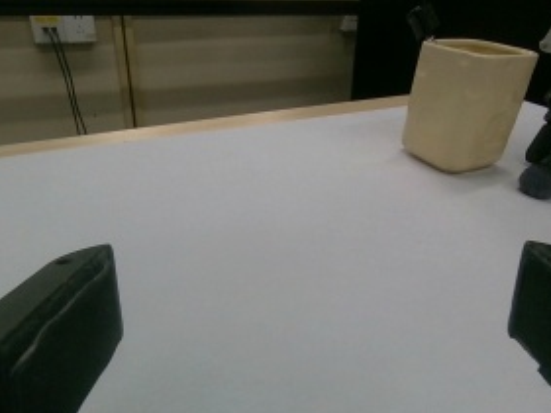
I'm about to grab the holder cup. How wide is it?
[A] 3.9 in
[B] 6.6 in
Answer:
[A] 3.9 in
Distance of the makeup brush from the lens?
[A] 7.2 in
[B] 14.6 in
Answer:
[B] 14.6 in
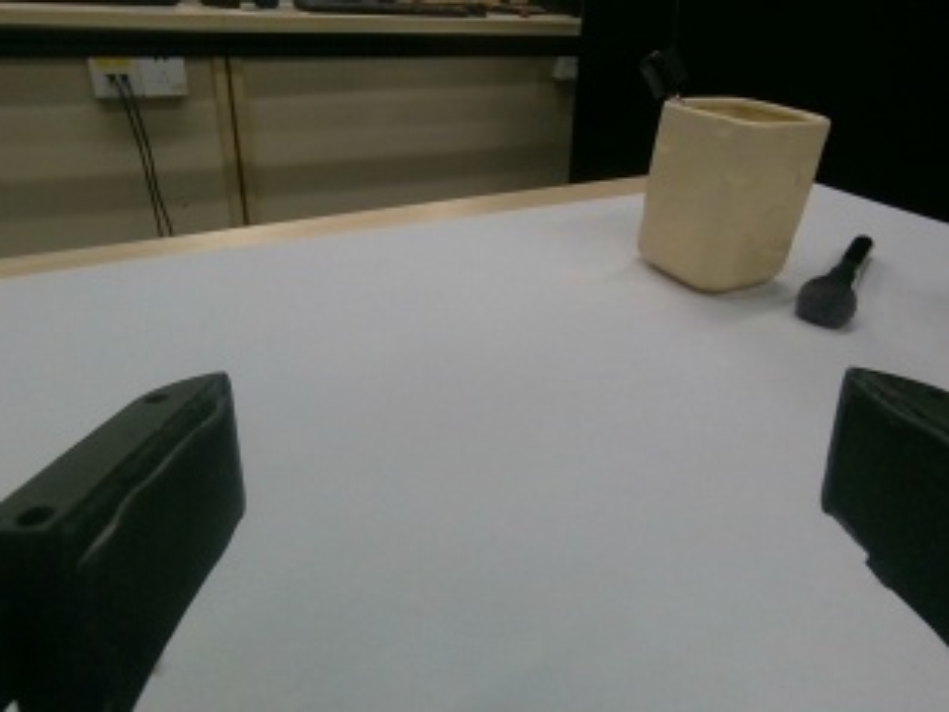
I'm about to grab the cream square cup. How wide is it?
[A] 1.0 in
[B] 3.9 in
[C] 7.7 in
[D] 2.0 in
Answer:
[B] 3.9 in
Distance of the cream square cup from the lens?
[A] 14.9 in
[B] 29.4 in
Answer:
[A] 14.9 in
